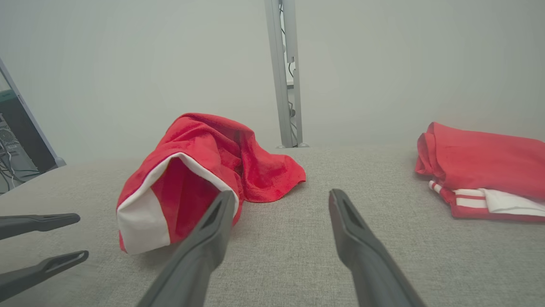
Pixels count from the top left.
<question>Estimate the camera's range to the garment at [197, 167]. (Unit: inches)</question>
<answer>Maybe 7.2 inches.</answer>
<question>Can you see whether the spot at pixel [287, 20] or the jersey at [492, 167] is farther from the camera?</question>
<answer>The spot at pixel [287, 20], by depth.</answer>
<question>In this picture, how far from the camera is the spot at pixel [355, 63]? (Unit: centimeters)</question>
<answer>It's about 65.9 centimeters away.</answer>
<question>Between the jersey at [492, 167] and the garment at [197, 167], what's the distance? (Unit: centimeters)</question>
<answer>That's roughly 31.5 centimeters.</answer>
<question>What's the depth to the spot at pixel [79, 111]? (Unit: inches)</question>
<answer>Depth: 34.4 inches.</answer>
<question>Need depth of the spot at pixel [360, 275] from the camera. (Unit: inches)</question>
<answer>Depth: 2.7 inches.</answer>
